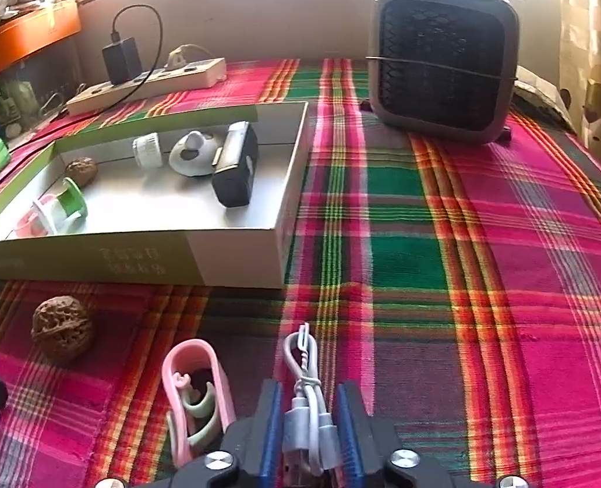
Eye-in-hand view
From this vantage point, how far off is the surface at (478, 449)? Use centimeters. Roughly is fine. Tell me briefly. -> The distance between the lens and the surface at (478, 449) is 10 centimeters.
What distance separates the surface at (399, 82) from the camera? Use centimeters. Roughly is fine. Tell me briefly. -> Along the camera's viewing axis, the surface at (399, 82) is 26 centimeters out.
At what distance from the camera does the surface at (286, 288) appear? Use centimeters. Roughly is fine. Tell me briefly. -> The surface at (286, 288) has a depth from the camera of 16 centimeters.
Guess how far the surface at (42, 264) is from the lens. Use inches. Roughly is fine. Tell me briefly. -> Relative to the camera, the surface at (42, 264) sits at a depth of 7 inches.
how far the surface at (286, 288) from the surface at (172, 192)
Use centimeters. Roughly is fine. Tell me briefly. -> As the crow flies, the surface at (286, 288) to the surface at (172, 192) is 12 centimeters.
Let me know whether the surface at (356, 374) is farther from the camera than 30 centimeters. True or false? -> False.
